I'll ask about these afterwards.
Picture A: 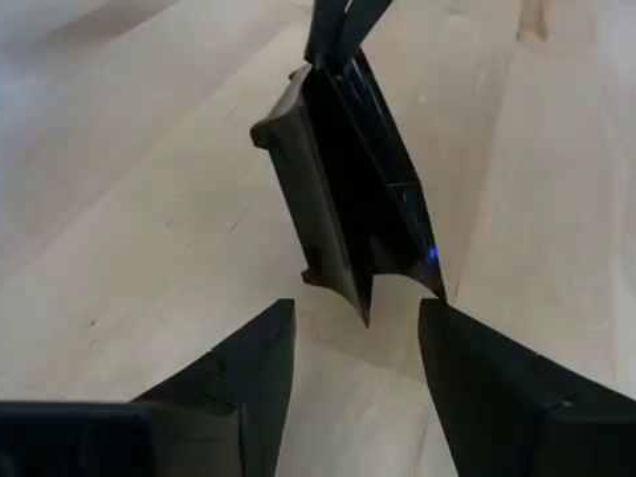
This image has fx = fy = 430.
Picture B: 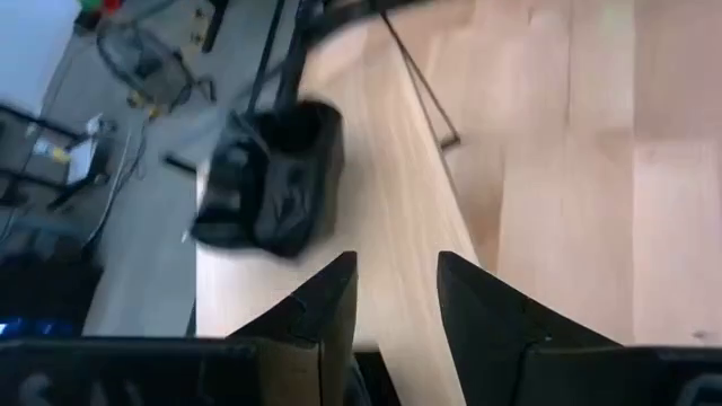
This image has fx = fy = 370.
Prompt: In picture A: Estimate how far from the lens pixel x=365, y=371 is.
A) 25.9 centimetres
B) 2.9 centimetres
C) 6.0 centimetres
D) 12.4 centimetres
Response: D)

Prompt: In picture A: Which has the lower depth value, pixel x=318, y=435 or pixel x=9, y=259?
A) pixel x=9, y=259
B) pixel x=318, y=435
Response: B)

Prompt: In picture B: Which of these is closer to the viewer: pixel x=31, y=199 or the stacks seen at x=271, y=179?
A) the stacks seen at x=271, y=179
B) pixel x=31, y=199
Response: A)

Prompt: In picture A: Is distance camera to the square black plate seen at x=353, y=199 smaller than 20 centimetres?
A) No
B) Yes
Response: B)

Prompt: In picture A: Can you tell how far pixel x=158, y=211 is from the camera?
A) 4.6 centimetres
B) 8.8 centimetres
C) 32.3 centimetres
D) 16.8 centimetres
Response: D)

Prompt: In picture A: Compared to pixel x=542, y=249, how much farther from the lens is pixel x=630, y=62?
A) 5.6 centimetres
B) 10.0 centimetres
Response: B)

